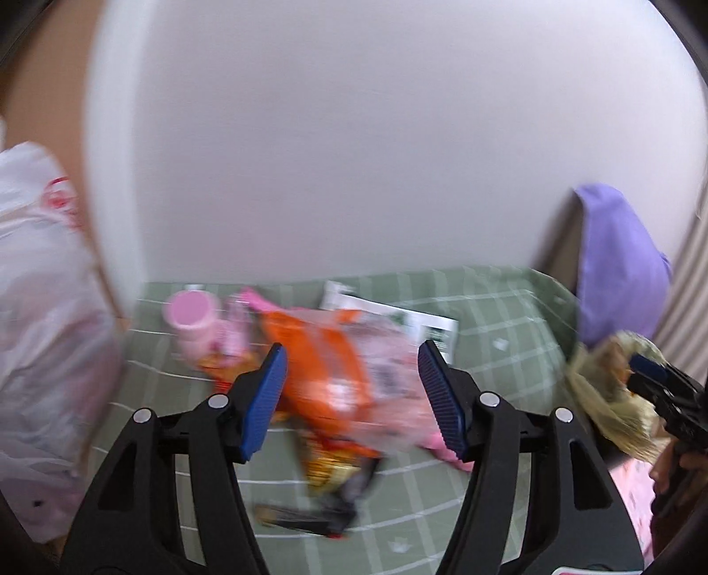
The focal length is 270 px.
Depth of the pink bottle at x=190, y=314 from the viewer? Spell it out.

eight inches

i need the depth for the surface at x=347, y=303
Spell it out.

twelve inches

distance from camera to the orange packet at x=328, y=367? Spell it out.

eight inches

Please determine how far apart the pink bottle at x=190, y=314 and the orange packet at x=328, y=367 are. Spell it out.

five inches

